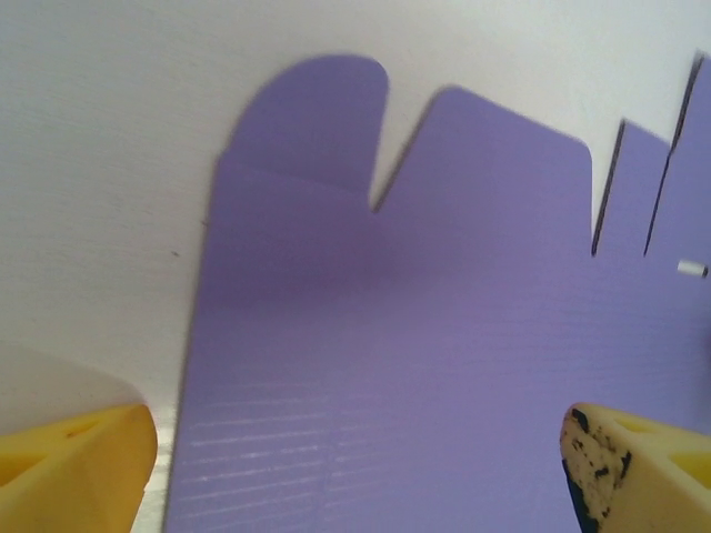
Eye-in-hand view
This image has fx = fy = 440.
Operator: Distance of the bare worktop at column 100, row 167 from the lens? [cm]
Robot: Looks like 8.0 cm.
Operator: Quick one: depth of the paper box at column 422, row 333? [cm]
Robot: 13.1 cm, roughly.
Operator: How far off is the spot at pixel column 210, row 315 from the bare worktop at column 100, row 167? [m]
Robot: roughly 0.037 m
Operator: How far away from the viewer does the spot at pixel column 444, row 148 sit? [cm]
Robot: Approximately 12.1 cm.
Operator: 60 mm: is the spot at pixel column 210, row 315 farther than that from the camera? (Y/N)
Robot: Y.
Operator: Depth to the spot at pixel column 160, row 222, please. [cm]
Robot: It's roughly 8.7 cm from the lens.
